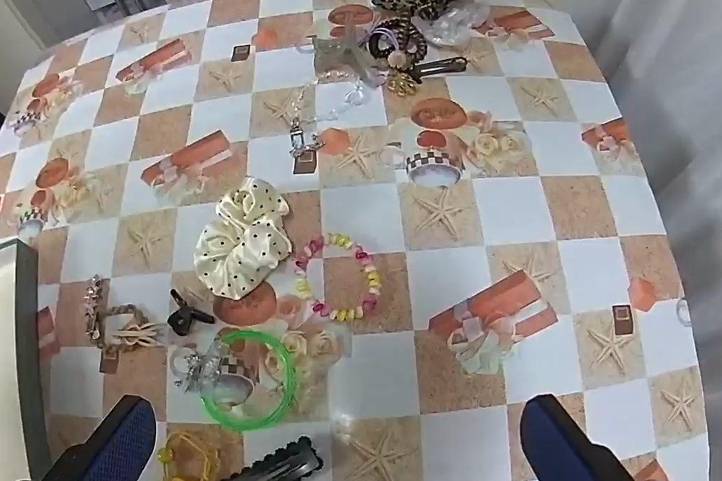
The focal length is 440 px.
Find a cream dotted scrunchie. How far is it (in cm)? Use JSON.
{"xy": [240, 249], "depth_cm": 31.9}
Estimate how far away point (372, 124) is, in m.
0.389
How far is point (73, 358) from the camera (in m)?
0.344
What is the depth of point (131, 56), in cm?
45.9
